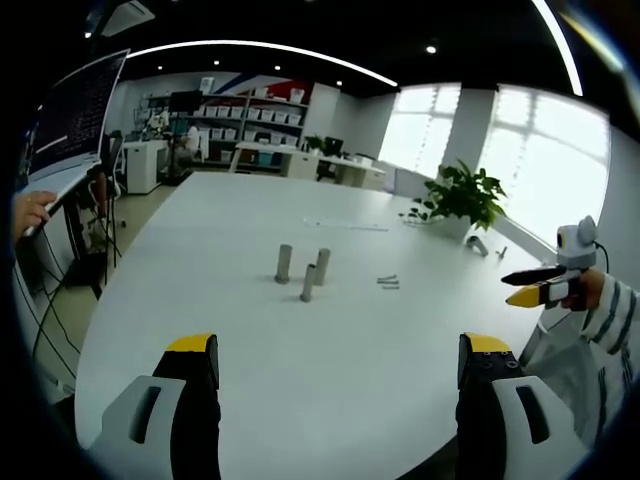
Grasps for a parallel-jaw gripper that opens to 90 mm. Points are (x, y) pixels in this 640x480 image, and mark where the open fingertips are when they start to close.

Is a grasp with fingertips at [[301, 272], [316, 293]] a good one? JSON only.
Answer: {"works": true}

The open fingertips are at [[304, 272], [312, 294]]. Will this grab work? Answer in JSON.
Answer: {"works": true}

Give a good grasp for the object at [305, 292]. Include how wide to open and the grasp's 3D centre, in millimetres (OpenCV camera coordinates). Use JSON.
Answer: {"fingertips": [[304, 272], [313, 293]], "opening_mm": 49, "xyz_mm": [-40, 57, 315]}

